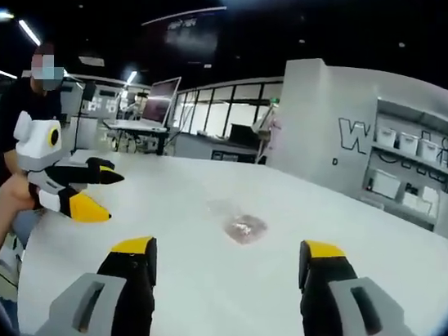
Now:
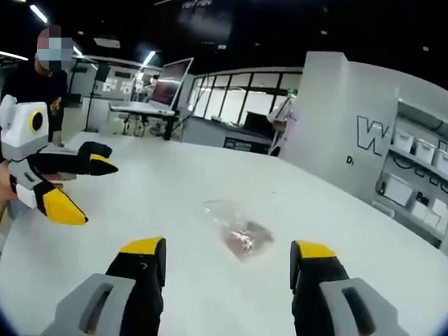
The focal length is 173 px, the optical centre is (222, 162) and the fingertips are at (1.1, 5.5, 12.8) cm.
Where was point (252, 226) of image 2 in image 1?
[248, 226]
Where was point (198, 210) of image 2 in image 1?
[195, 213]
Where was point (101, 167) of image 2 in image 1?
[110, 177]
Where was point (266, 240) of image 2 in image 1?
[263, 237]
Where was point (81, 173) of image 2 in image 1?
[92, 183]
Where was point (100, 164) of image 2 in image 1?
[108, 174]
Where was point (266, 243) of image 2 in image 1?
[263, 239]
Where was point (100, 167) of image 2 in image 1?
[109, 177]
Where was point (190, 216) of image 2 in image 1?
[188, 218]
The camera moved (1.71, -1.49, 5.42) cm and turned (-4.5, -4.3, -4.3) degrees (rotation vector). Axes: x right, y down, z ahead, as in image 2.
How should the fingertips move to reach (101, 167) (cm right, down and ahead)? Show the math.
Same point in image 1: (110, 177)
Lens distortion: too large to triangulate
Estimated depth ≈ 20.7 cm
Right of the camera ≈ -17.7 cm
Down from the camera ≈ 0.7 cm
Offset = (right, down, depth) - fingertips = (-17.7, 0.7, 20.7) - (1.1, 5.5, 12.8) = (-18.8, -4.8, 7.9) cm
Between the fingers? no
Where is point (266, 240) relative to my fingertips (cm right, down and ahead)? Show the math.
Same point in image 1: (263, 237)
Lens distortion: too large to triangulate
Estimated depth ≈ 24.1 cm
Right of the camera ≈ 6.6 cm
Down from the camera ≈ 12.1 cm
Offset = (right, down, depth) - fingertips = (6.6, 12.1, 24.1) - (1.1, 5.5, 12.8) = (5.5, 6.6, 11.3) cm
Between the fingers? no
